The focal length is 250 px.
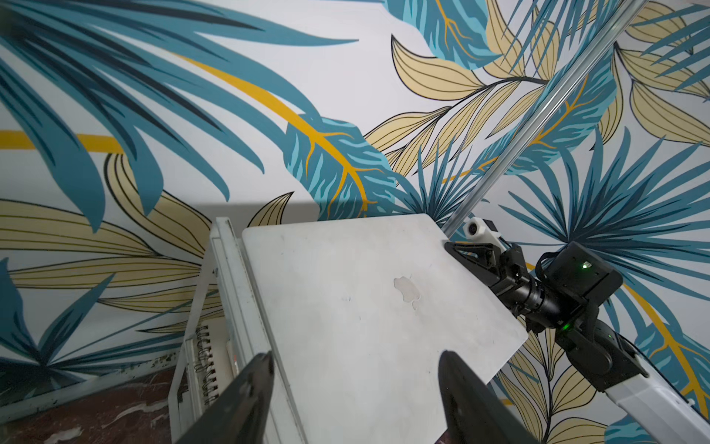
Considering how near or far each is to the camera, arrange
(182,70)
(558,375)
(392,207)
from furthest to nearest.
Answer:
1. (558,375)
2. (392,207)
3. (182,70)

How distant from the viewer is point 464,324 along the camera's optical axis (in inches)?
10.97

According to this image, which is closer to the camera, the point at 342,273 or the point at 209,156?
the point at 342,273

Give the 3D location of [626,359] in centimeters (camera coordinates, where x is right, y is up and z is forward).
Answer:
(34.2, -16.3, 31.0)

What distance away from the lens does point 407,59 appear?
35.5cm

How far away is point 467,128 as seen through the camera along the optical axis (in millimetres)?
558

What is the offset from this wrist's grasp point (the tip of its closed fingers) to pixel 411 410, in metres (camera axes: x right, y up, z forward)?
(0.043, -0.083, 0.091)

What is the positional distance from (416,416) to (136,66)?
0.34 meters

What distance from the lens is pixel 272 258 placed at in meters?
0.23

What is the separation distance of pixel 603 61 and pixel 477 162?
345mm

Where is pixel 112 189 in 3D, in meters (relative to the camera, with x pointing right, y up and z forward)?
(-0.243, 0.029, 0.249)

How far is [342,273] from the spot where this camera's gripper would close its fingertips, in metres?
0.16

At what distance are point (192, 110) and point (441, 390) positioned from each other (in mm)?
294

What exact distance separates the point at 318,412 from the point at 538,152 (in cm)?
81.3

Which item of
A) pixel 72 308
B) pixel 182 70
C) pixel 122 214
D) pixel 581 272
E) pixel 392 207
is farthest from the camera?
pixel 392 207

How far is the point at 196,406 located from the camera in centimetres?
27.2

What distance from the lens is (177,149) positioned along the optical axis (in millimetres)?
259

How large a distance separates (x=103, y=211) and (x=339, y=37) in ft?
1.00

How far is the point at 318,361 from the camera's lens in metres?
0.18

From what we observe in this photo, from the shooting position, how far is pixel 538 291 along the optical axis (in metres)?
0.36

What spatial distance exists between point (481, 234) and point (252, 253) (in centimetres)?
37.5

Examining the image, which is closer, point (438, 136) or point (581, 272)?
point (581, 272)

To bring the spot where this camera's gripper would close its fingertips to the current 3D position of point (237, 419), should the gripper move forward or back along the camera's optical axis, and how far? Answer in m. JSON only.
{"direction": "back", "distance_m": 0.028}

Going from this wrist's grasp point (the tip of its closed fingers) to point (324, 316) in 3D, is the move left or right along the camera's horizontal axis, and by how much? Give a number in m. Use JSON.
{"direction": "left", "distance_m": 0.025}

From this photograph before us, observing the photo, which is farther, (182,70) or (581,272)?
(581,272)

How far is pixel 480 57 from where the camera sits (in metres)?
0.44

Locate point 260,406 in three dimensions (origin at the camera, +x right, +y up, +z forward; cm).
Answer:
(-3.1, -5.8, 8.3)
